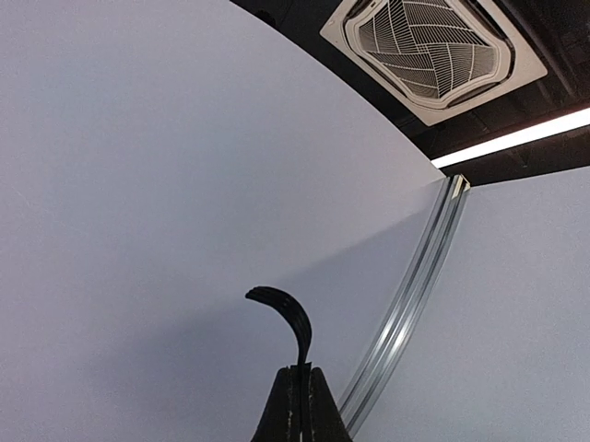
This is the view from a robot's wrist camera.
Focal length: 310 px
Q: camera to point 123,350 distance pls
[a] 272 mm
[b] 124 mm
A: a
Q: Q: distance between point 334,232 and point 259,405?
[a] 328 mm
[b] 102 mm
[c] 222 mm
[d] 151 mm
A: c
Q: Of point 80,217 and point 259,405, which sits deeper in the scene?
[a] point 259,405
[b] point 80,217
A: a
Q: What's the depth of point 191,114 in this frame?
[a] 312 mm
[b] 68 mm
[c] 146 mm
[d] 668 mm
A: a
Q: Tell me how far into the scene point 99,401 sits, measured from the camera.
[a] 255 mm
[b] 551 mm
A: a
